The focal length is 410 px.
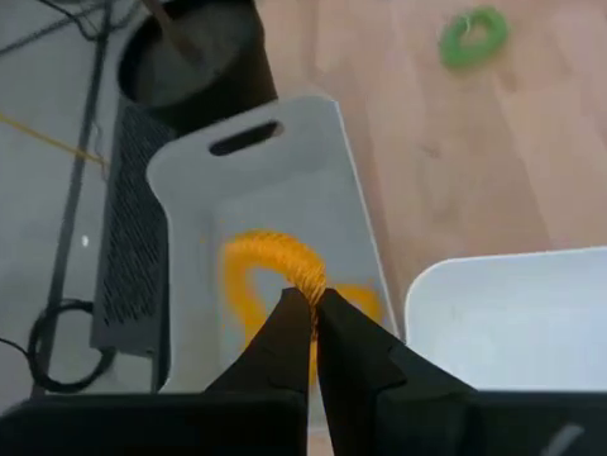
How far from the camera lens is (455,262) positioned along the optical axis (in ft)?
0.58

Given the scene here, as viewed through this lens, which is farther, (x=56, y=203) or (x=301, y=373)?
(x=56, y=203)

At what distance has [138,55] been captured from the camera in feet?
0.97

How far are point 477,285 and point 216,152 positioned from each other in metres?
0.18

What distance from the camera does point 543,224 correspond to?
253 millimetres

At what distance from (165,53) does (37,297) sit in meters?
1.52

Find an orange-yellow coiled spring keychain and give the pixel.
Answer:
[275, 267]

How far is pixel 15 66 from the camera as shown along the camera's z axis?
7.010ft

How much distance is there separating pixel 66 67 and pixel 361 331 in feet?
7.79

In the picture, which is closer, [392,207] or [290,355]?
[290,355]

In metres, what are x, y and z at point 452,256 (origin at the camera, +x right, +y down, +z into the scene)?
(0.091, 0.018, 0.262)

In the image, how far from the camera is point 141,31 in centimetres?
29.8

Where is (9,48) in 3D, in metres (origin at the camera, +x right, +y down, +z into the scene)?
(-1.709, -1.042, 2.233)

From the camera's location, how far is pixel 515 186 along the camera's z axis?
0.27m

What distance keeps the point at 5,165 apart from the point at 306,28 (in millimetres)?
2041

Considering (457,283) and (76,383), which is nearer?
(457,283)

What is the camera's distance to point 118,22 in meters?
1.96

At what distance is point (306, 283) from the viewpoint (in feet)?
0.34
